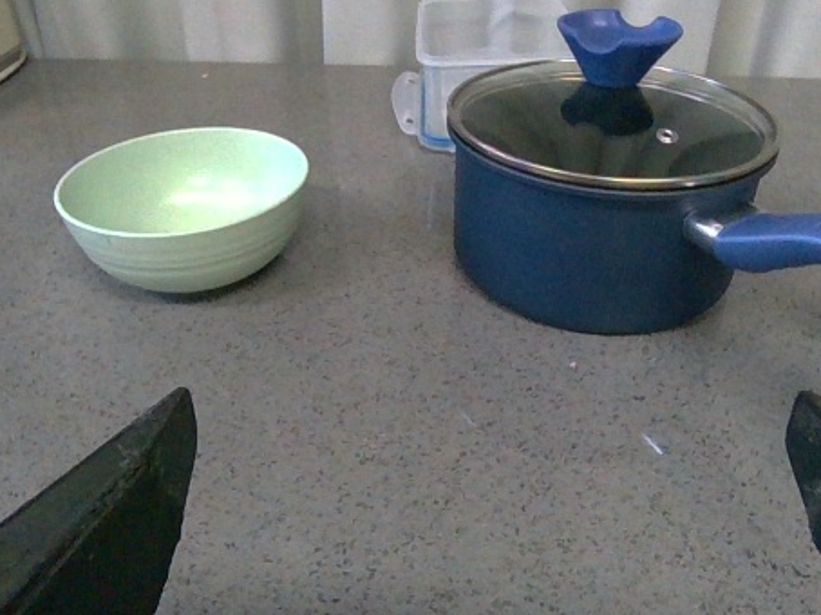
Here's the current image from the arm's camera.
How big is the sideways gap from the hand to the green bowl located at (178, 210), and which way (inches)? left by 6.1 in
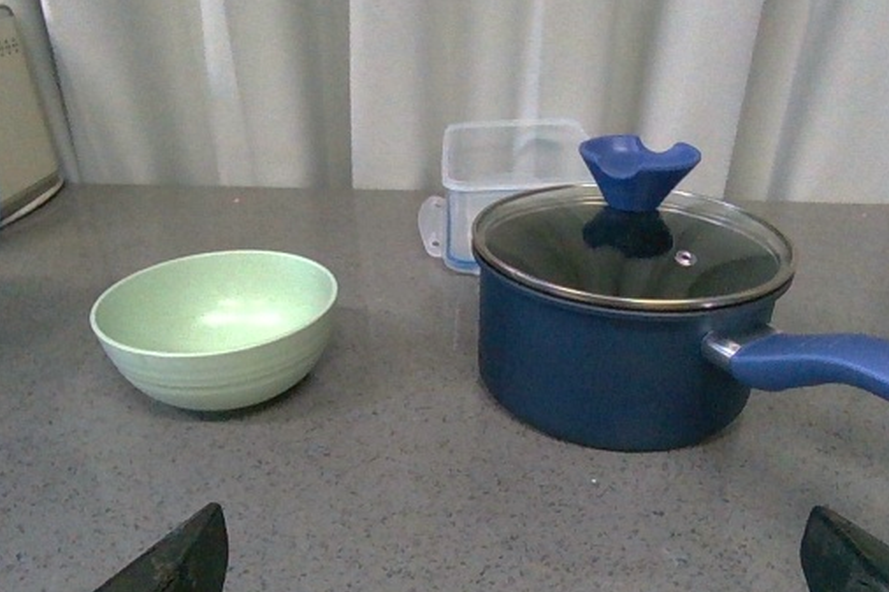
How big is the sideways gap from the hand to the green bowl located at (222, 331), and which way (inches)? left by 5.8 in
